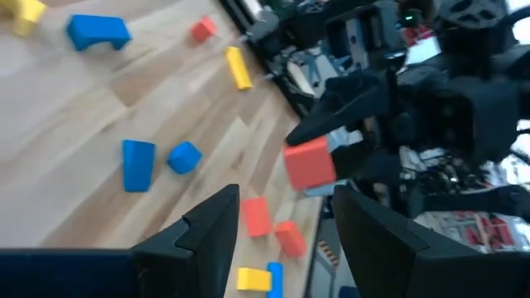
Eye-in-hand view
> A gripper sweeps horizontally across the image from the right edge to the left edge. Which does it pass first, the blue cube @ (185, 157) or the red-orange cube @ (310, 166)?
The red-orange cube.
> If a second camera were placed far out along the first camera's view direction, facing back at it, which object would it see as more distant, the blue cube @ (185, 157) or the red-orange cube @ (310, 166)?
The red-orange cube.
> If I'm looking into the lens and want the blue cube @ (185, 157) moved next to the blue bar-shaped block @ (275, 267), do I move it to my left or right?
Left.
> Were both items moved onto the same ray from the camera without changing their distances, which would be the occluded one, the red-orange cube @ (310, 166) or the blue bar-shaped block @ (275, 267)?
The blue bar-shaped block.
